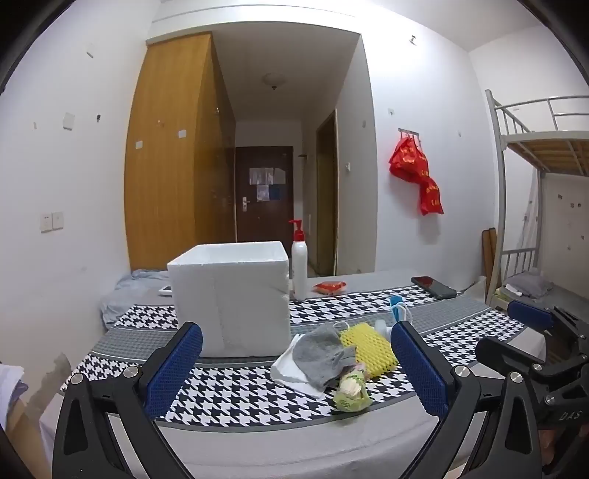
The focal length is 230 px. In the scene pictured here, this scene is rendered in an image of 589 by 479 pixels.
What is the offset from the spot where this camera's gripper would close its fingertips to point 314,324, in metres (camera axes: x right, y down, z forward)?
(0.037, 0.103, 0.318)

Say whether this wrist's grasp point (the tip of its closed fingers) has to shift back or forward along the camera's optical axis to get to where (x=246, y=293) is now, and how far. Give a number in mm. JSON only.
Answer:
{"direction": "forward", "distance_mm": 182}

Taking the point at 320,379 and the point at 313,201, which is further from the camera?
the point at 313,201

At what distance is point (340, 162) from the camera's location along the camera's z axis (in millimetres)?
2122

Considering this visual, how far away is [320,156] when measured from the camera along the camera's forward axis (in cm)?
282.3

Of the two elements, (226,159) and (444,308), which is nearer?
(444,308)

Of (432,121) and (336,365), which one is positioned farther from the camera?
(432,121)

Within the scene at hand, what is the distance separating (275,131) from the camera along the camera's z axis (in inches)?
144.80

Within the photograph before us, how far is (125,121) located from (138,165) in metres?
0.399

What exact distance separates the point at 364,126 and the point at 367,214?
28.29 inches

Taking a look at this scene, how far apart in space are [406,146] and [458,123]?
87.7 centimetres

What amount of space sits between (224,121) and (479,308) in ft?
9.720

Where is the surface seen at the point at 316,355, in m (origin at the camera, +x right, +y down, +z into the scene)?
(0.030, 0.151, 0.322)

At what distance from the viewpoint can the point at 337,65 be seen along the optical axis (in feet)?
5.878

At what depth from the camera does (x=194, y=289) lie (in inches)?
11.80

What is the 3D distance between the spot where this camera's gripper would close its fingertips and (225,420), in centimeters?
19.8

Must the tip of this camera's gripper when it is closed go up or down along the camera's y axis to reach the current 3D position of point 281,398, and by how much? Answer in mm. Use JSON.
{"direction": "down", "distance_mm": 150}

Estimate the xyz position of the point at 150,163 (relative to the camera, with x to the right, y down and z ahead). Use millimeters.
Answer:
(-1038, -666, 1275)

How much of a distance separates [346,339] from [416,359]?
297mm

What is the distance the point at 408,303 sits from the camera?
1.686ft

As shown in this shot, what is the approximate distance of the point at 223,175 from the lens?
2.566m

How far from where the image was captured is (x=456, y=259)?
68.03 inches

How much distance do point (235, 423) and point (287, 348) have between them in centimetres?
15.5

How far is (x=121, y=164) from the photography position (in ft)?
3.879

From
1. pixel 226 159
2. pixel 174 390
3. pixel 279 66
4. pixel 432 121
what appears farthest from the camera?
pixel 226 159

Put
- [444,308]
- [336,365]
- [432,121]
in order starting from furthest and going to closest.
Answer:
[432,121] → [444,308] → [336,365]

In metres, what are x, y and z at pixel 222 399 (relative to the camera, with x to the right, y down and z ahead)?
(-0.096, 0.189, 0.244)
